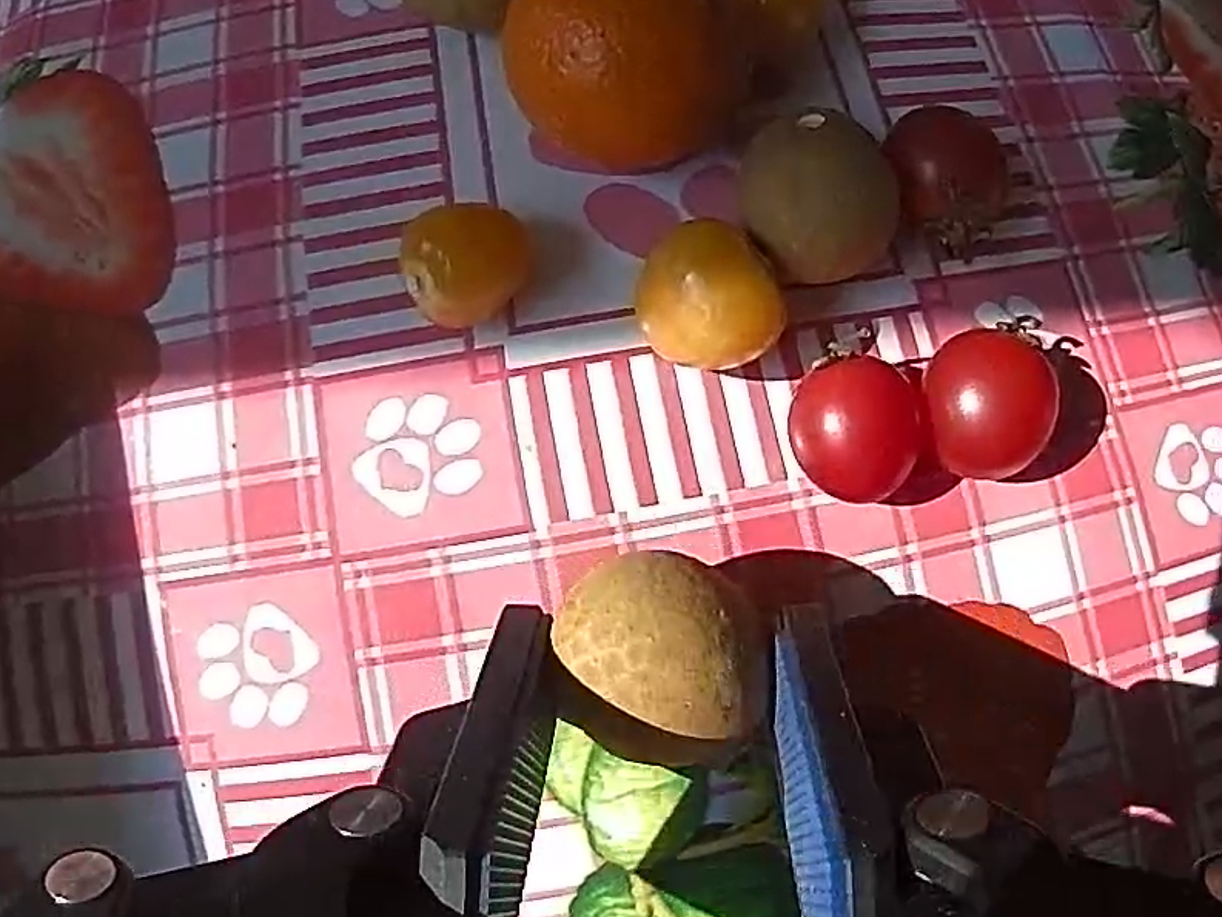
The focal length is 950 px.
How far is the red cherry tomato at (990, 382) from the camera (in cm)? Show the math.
Real size ≈ 2.2 cm
Edge pixels: (990, 329), (990, 478)
Apparent size = 478 - 329 = 149 px
Depth = focal length × real size / apparent size = 950 × 2.2 / 149 = 14.0 cm
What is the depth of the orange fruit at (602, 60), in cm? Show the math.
Real size ≈ 3.3 cm
Edge pixels: (511, 92), (719, 21)
Apparent size = √((719 - 511)² + (92 - 21)²) = 220 px
Depth = focal length × real size / apparent size = 950 × 3.3 / 220 = 14.2 cm
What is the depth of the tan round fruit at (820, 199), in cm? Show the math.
Real size ≈ 2.6 cm
Edge pixels: (771, 122), (865, 271)
Apparent size = √((865 - 771)² + (271 - 122)²) = 176 px
Depth = focal length × real size / apparent size = 950 × 2.6 / 176 = 14.0 cm
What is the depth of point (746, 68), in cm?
14.3
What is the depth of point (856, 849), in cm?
7.4
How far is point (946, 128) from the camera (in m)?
0.14
